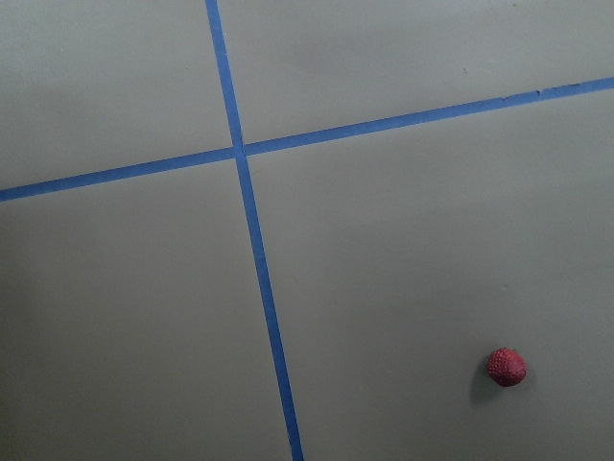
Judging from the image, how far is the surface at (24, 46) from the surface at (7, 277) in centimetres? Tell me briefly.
About 19.9 centimetres, straight-line.
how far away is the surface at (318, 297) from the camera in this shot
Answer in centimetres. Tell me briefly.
38.7 centimetres from the camera.
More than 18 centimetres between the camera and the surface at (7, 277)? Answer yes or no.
Yes.
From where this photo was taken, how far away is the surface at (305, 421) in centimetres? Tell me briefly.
I'd say 38.9 centimetres.
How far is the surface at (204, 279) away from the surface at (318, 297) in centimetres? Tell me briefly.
Around 10.0 centimetres.
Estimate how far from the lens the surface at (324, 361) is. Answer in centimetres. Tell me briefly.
Somewhere near 38.8 centimetres.
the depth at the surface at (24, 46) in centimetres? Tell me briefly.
Somewhere near 38.0 centimetres.
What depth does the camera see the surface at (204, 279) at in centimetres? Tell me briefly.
Depth: 38.5 centimetres.
